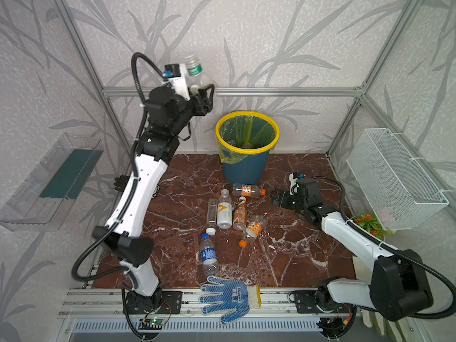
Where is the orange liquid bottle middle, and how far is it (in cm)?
(240, 214), 92.0 cm
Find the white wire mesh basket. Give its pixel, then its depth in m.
(396, 179), 0.657 m
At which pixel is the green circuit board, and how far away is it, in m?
(146, 324), 0.732 m
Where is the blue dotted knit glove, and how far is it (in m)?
(238, 296), 0.759 m
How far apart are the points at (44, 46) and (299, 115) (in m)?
1.081
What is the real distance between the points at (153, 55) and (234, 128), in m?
0.470
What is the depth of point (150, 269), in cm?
59.7
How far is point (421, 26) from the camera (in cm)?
71.9
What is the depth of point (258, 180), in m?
1.121
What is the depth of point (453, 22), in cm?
62.2
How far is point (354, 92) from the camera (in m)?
0.965
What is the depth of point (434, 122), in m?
0.676
